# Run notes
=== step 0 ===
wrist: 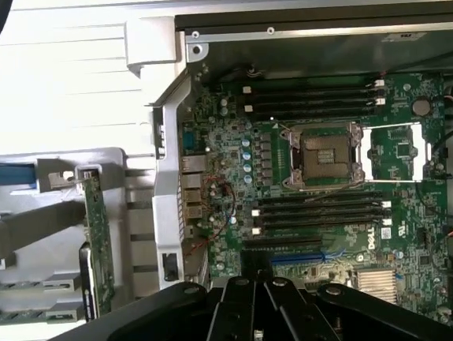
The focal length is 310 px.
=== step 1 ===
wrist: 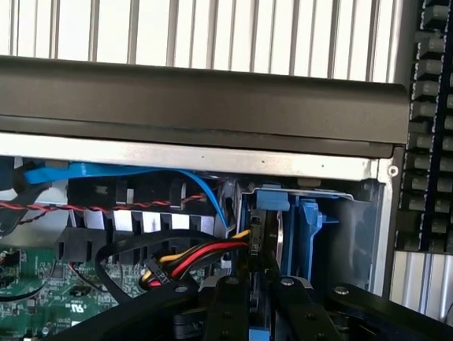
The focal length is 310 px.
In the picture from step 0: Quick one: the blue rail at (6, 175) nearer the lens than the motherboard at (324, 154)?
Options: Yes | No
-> Yes
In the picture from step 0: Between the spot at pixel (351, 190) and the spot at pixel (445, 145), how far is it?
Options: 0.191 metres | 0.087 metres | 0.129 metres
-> 0.129 metres
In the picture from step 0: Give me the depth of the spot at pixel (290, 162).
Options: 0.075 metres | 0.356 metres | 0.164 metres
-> 0.356 metres
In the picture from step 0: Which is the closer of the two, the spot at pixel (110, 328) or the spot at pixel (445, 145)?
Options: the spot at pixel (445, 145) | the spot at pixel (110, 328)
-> the spot at pixel (110, 328)
